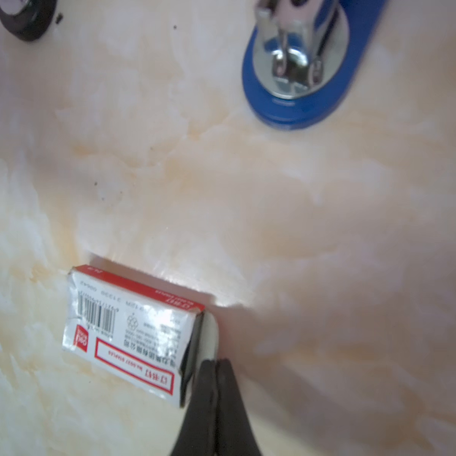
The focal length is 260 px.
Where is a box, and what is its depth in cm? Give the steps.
Location: (133, 326)
Opposite edges: (114, 373), (144, 285)
Span in the image = √((144 − 114)² + (373 − 285)²) = 93 px
True span ≈ 3.9 cm
Distance = focal length × true span ÷ span in the image = 260 × 3.9 ÷ 93 = 10.9 cm
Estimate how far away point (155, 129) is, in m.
0.113
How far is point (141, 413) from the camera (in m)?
0.128
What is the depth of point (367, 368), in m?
0.088
